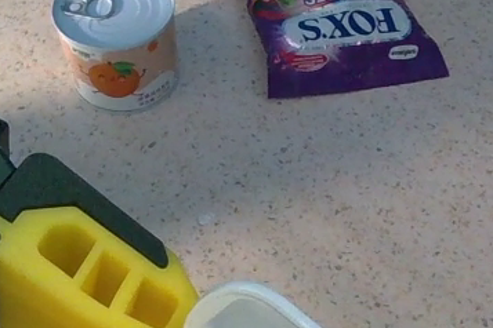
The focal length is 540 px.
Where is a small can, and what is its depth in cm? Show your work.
Pixel: (111, 13)
Opposite edges: (62, 41), (174, 37)
Apparent size = √((174 - 62)² + (41 - 37)²) = 112 px
Real size ≈ 6.7 cm
Depth = focal length · real size / apparent size = 540 · 6.7 / 112 = 32.3 cm
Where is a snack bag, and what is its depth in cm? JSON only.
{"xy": [339, 31], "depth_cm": 37.1}
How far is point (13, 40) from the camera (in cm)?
40.0
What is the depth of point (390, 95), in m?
0.382
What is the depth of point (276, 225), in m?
0.323
